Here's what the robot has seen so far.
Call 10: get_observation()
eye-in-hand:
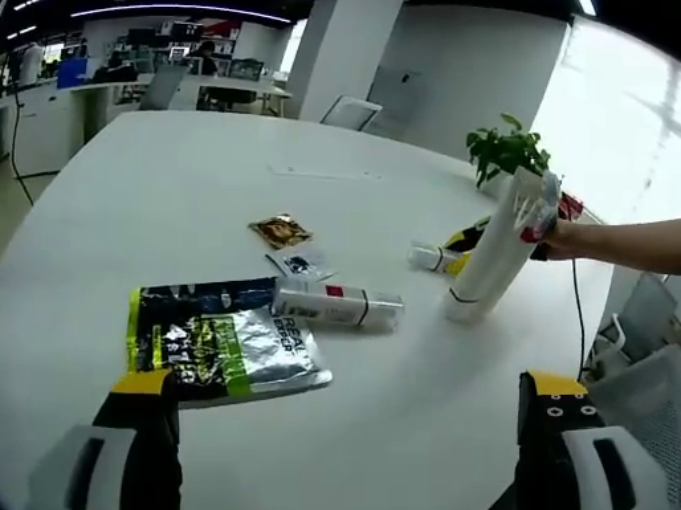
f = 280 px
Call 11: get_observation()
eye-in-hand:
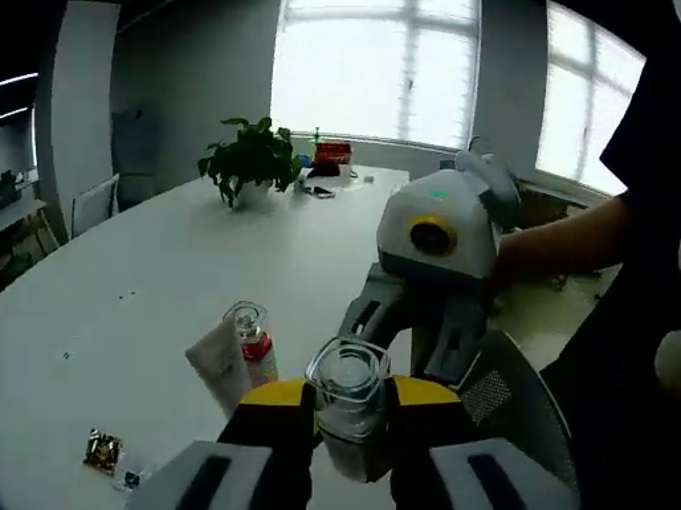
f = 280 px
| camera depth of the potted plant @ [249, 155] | 0.885 m |
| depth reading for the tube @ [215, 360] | 0.211 m |
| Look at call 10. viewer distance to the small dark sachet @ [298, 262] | 0.316 m |
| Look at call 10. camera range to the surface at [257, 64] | 3.217 m |
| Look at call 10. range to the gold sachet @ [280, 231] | 0.357 m |
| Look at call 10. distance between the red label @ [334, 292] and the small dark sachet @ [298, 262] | 0.082 m |
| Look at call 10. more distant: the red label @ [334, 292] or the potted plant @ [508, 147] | The potted plant |
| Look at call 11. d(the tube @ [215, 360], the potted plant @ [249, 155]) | 0.825 m |
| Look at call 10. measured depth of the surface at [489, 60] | 2.060 m |
